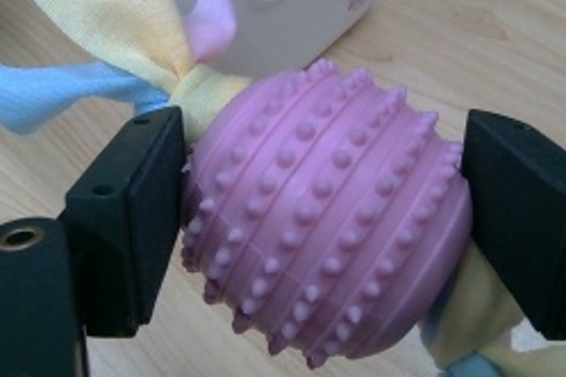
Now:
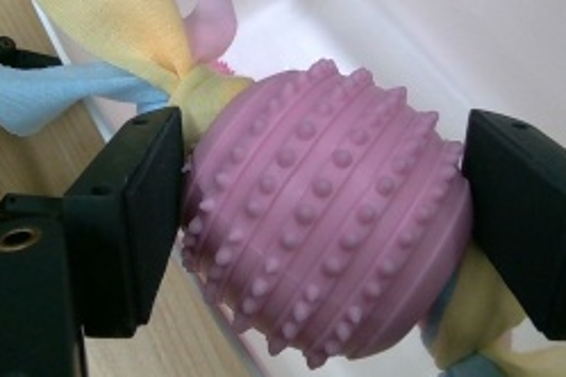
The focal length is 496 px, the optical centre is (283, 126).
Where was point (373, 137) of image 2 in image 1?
moved
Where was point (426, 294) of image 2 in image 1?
on the gripper
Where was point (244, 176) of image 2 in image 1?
moved
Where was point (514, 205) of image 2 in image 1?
on the gripper
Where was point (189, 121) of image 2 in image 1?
moved
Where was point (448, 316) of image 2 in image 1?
on the gripper
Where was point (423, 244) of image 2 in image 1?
moved
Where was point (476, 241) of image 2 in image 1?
on the gripper
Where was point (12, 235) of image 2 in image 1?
on the gripper
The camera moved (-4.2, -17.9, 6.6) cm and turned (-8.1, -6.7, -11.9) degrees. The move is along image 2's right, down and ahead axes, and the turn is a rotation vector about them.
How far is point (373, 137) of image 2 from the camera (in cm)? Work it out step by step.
Same point in image 1: it moved, so can't triangulate
Depth ≈ 8.7 cm
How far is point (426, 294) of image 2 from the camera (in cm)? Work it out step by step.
Same point in image 1: it moves with the camera, so can't triangulate
Depth ≈ 8.4 cm
